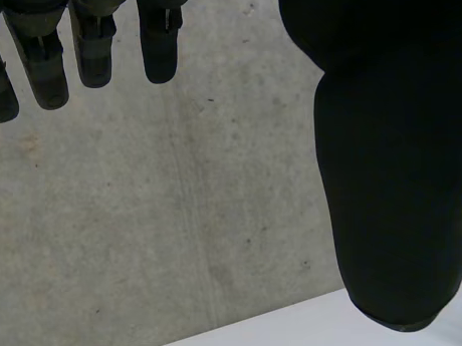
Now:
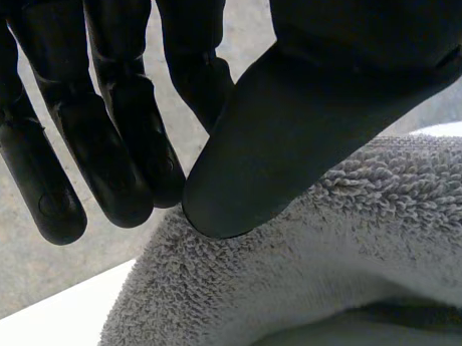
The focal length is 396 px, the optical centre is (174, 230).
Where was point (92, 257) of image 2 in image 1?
[120, 338]
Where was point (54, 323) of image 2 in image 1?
out of view
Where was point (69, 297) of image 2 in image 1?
out of view
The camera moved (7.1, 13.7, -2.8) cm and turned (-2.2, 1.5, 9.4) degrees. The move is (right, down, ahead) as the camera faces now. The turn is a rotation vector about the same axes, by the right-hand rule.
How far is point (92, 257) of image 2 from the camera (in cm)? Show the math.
Same point in image 1: (120, 338)
Lens distortion: small
With the camera's turn undone = (120, 338) rotated by (2.2, -1.5, -9.4) degrees = (127, 330)
Shift in y = 330 − 257 = 73 px
Pixels from centre = 330 − 230 = 100 px
Depth = (focal length × move down − pixels from centre × move ahead) ÷ shift = (396 × 13.7 − 100 × (-2.8)) ÷ 73 = (5425.2 − (-280)) ÷ 73 = 5705.2 ÷ 73 = 78.2 cm
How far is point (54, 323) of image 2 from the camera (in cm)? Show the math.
Same point in image 1: out of view, so can't triangulate
Depth by eye ≈ 60.6 cm
